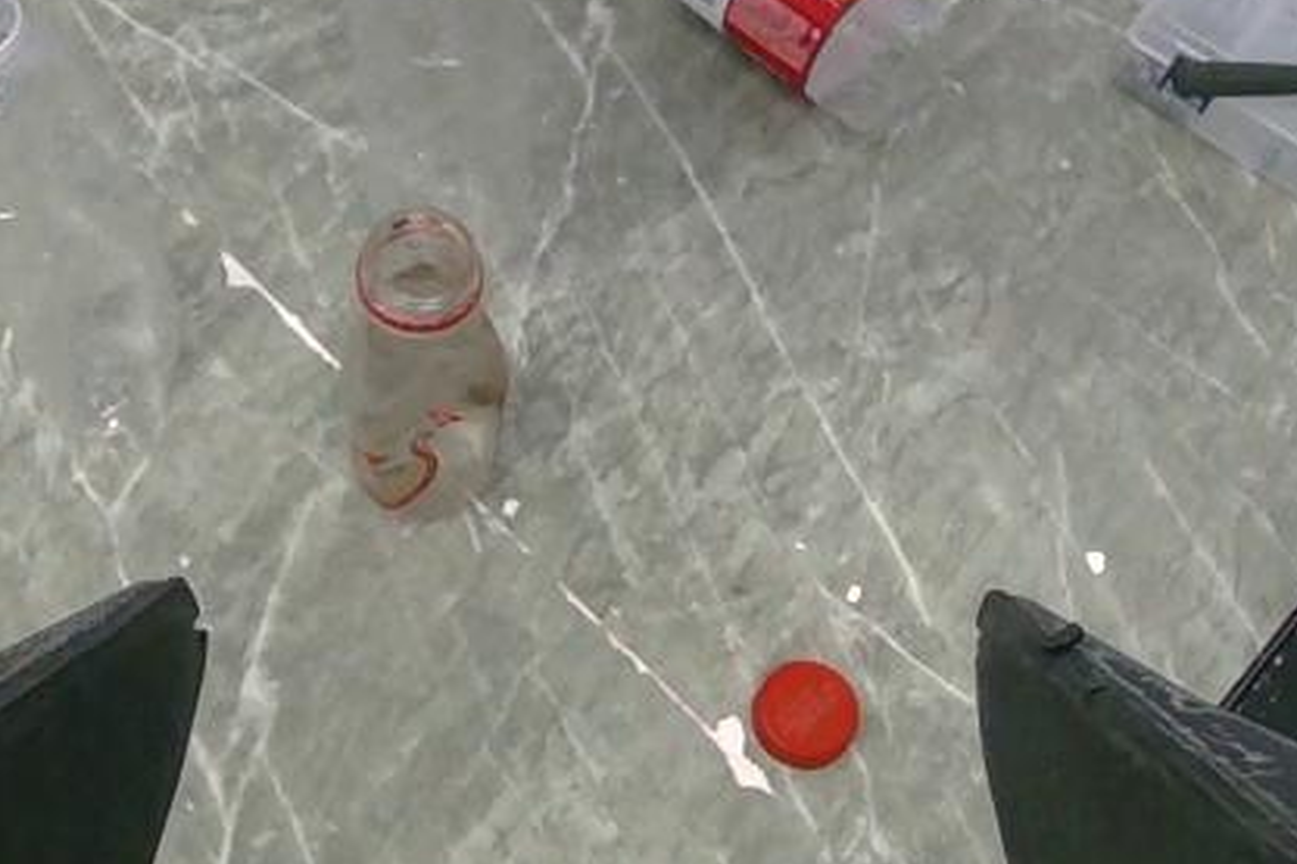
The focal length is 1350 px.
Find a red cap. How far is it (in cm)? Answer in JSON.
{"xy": [802, 703], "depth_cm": 51.0}
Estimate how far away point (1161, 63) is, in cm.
66.6
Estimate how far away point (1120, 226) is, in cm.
65.4
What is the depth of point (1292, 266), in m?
0.652
